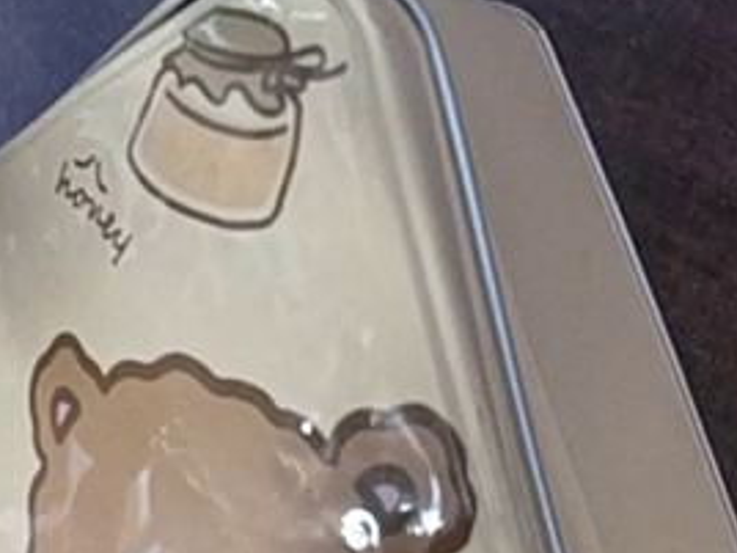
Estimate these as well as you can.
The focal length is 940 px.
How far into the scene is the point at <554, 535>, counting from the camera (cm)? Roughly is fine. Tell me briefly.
Around 10 cm.
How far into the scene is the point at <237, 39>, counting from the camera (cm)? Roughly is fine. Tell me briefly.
Around 12 cm.
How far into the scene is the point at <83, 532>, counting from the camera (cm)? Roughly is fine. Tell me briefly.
Around 14 cm.
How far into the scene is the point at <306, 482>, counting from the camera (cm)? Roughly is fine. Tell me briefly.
Around 11 cm.
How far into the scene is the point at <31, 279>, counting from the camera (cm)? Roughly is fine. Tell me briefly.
Around 15 cm.
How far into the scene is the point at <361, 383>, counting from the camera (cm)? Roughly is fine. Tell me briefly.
Around 11 cm.
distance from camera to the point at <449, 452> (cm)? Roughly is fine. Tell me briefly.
Close to 10 cm.
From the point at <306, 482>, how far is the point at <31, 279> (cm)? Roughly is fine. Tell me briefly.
About 7 cm, straight-line.
